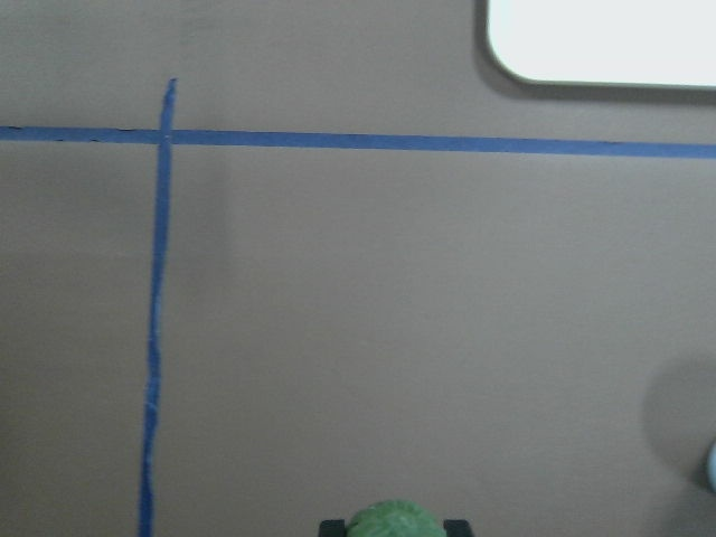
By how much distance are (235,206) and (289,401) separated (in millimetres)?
136

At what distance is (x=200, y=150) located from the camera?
0.351m

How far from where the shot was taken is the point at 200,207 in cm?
35.0

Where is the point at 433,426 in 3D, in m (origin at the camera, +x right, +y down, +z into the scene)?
(0.050, 0.104, 0.350)

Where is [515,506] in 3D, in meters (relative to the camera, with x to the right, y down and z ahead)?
(0.105, 0.158, 0.349)

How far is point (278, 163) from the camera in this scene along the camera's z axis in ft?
1.154

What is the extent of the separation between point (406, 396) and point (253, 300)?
12.2cm

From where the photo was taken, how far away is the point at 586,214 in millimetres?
356

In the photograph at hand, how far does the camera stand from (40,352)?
34.5cm

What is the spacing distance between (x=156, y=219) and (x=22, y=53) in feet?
0.481

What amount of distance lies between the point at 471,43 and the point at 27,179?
315 millimetres

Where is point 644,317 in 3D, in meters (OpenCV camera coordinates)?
(0.195, 0.031, 0.355)

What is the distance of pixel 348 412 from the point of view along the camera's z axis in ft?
1.145

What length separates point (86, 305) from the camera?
34.6 centimetres

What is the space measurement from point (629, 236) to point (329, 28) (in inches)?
9.82

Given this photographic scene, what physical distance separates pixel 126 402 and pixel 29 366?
0.069 m

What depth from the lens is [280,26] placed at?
35.4 cm

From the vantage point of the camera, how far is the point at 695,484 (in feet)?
1.154
